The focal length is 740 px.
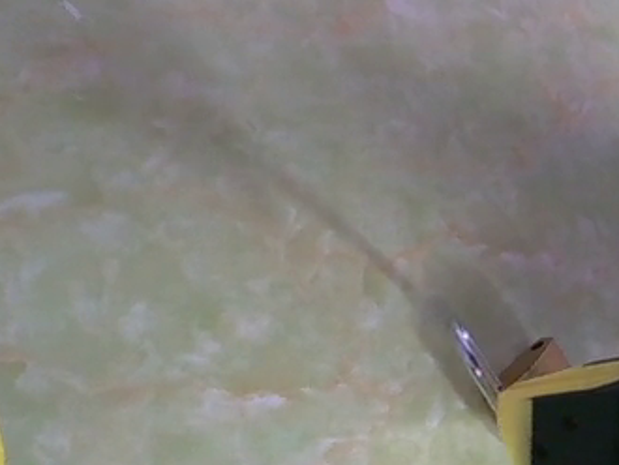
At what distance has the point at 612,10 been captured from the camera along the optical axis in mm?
465

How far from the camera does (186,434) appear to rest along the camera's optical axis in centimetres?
30.1

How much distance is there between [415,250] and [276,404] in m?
0.101

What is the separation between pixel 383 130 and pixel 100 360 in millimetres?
172

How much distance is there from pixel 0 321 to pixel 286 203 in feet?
0.414

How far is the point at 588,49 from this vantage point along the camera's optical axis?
1.465 feet

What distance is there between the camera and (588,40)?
44.8 centimetres

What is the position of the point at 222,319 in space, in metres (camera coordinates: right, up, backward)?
(-0.036, -0.036, -0.316)

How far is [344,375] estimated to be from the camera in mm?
333

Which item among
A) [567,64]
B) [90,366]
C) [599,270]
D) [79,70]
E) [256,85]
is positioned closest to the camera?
[90,366]

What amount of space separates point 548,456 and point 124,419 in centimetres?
15.8

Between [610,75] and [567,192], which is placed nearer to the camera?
[567,192]

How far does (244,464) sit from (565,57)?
0.984 feet

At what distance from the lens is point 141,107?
32.2 cm

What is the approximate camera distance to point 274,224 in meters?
0.335

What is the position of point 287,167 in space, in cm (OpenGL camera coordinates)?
(-1.0, 3.1, -34.4)

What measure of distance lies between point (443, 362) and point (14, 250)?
196 millimetres

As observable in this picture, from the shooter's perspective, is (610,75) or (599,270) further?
(610,75)

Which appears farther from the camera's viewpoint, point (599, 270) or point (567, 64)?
point (567, 64)

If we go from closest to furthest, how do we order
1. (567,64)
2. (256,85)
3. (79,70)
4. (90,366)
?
(90,366)
(79,70)
(256,85)
(567,64)

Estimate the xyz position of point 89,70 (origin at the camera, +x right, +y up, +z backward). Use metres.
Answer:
(-0.094, 0.070, -0.317)

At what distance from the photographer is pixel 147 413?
0.296 meters

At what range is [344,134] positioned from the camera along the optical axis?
0.360m
